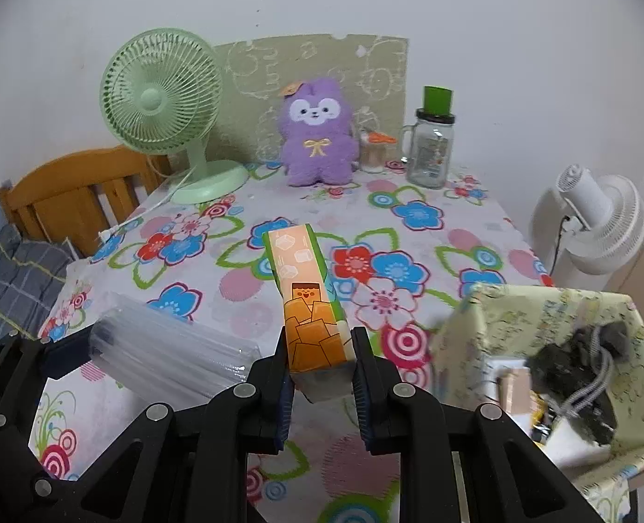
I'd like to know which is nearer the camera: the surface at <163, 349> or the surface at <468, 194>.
surface at <163, 349>
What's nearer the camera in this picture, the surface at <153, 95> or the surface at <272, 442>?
surface at <272, 442>
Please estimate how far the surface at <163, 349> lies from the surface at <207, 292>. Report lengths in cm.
19.9
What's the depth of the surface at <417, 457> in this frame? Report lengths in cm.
5.1
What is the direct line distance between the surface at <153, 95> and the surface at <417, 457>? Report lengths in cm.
46.9
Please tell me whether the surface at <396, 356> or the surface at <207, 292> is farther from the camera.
surface at <207, 292>
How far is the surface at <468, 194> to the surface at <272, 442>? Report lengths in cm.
53.6
